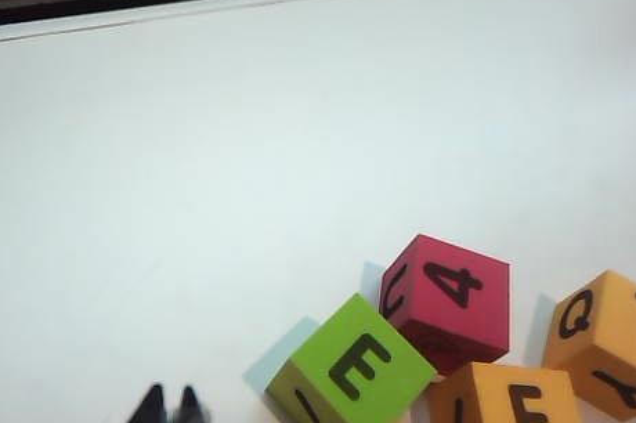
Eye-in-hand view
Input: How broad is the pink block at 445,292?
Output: 6.6 cm
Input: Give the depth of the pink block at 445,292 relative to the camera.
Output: 31.9 cm
